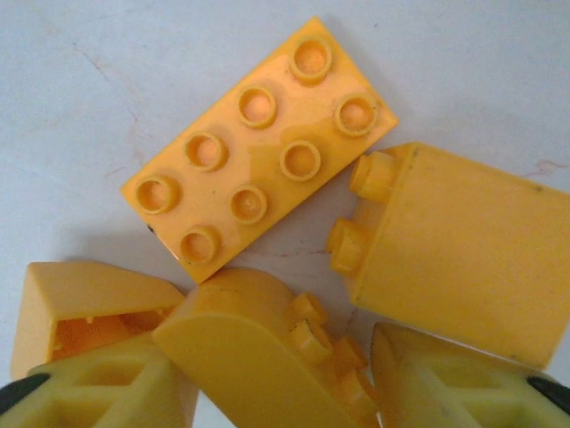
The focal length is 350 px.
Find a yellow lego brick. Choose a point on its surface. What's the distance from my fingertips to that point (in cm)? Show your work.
Where the fingertips would meet: pixel (288, 339), depth ≈ 9.4 cm
Yellow lego brick: pixel (305, 111), depth ≈ 8.2 cm
Forward = object depth − fingertip depth = 8.2 − 9.4 = -1.2 cm
Right of the fingertips ≈ 0.4 cm
Down from the fingertips ≈ -5.8 cm
Distance = √(forward² + right² + down²) = √((-1.2)² + 0.4² + (-5.8)²) = 5.9 cm
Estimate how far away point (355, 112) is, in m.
0.08
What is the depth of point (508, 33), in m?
0.09
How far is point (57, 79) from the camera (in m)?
0.10
